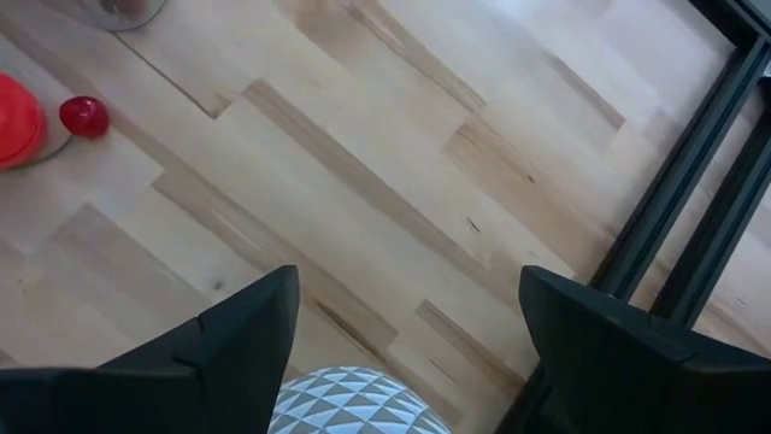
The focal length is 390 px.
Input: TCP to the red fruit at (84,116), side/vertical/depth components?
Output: left 18.4 centimeters, then up 3.0 centimeters, then forward 13.4 centimeters
